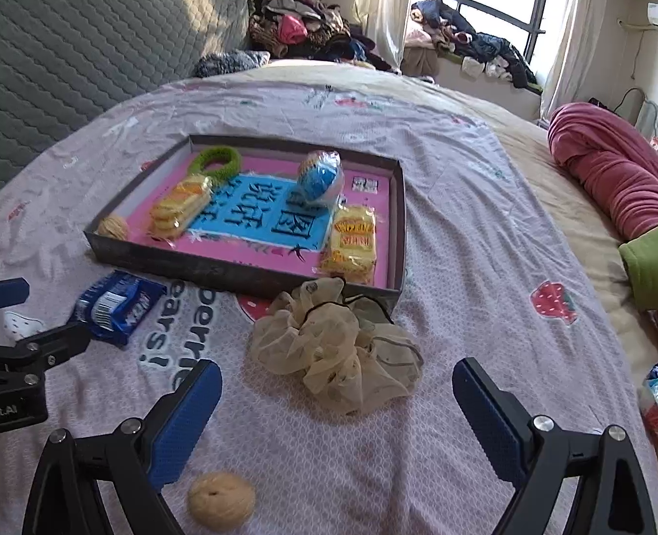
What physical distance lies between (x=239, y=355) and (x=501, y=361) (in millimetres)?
193

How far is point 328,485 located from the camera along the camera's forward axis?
0.13m

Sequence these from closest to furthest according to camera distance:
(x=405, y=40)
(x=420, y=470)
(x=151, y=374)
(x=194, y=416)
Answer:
(x=194, y=416), (x=420, y=470), (x=151, y=374), (x=405, y=40)

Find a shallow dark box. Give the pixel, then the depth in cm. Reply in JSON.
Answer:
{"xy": [226, 272], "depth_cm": 21.6}

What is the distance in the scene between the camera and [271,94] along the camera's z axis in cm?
61.1

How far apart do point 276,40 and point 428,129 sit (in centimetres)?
131.0

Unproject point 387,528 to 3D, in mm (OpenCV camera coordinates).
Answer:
(29, 136, 109)

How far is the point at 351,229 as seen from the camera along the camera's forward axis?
24.9cm

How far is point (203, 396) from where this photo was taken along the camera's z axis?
95 millimetres

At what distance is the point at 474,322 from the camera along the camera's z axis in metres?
0.22

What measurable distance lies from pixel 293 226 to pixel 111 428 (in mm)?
234

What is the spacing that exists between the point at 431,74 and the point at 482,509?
276.0 cm

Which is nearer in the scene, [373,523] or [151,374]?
[373,523]

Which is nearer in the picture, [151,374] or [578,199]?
[151,374]

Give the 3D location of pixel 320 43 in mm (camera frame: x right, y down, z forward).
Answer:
(-61, -1311, 1380)

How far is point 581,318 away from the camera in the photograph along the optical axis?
9.08 inches

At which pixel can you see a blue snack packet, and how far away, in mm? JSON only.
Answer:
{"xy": [115, 306], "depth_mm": 175}

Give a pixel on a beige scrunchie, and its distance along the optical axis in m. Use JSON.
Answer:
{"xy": [336, 346], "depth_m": 0.149}

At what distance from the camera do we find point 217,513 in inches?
3.74

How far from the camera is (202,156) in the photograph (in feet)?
1.12
